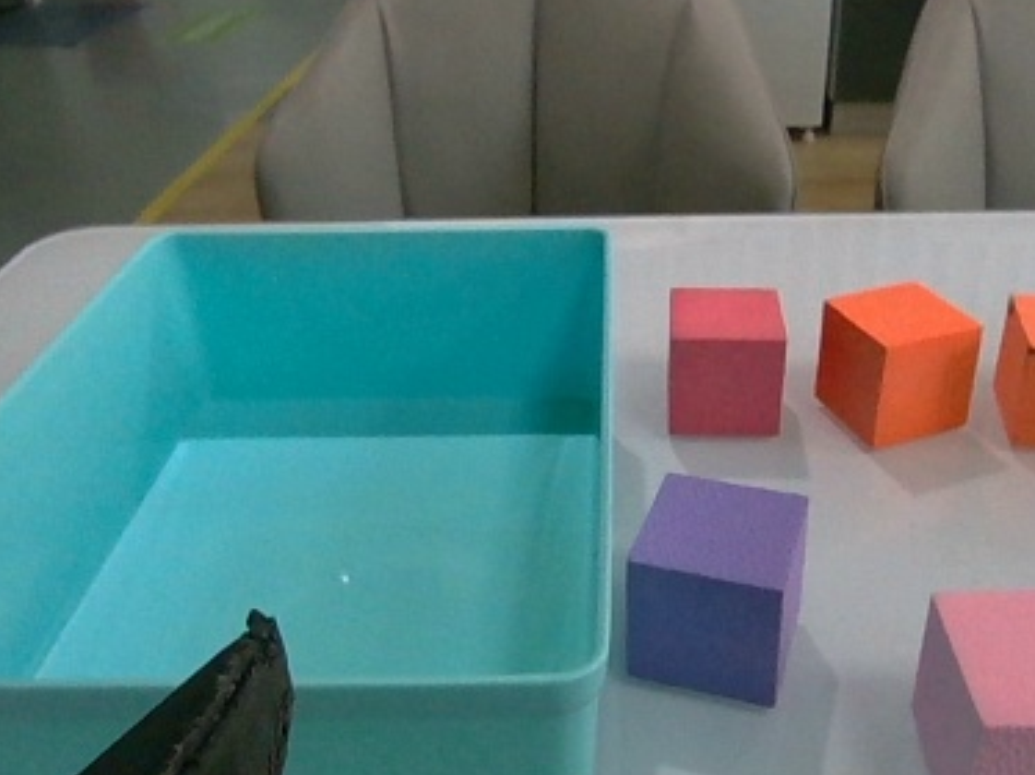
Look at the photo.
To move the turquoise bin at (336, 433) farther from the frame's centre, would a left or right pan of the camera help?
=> right
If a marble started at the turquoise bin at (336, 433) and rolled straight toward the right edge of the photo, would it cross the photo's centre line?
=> yes
